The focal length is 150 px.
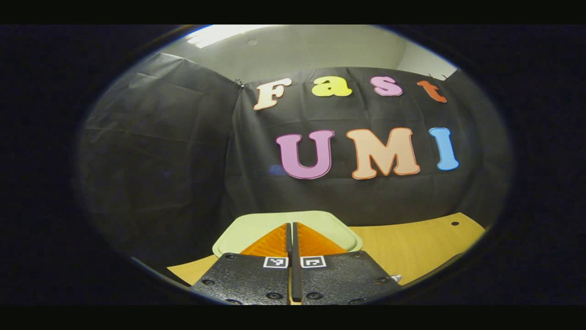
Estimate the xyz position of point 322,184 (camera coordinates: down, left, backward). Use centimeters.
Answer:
(9.7, -14.8, -69.7)

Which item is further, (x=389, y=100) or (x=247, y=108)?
(x=247, y=108)

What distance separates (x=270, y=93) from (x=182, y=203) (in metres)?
0.918

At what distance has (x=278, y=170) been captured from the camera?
78.5 centimetres

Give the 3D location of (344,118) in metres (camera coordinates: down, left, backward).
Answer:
(-0.275, -0.255, -0.654)

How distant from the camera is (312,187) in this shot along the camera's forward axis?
72.1 centimetres

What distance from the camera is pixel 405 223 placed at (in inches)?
21.55

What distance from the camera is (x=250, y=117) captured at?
87.8 centimetres

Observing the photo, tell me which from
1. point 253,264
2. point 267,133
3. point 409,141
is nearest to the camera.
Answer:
point 253,264

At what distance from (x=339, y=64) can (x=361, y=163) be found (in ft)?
2.880

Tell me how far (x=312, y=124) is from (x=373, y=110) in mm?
337

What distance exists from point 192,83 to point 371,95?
40.39 inches

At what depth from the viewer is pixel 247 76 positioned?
106.3cm

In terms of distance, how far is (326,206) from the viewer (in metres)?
0.710

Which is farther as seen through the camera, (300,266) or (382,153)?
(382,153)

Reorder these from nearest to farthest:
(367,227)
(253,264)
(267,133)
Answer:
(253,264) < (367,227) < (267,133)

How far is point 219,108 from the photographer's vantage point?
0.771 meters

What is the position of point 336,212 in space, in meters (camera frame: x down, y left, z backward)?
(0.270, -0.225, -0.695)

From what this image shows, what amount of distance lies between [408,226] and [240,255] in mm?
835

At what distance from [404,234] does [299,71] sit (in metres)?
1.312

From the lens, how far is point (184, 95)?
1.686ft

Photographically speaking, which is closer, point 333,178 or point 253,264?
point 253,264

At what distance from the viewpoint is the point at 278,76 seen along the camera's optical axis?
87.9cm
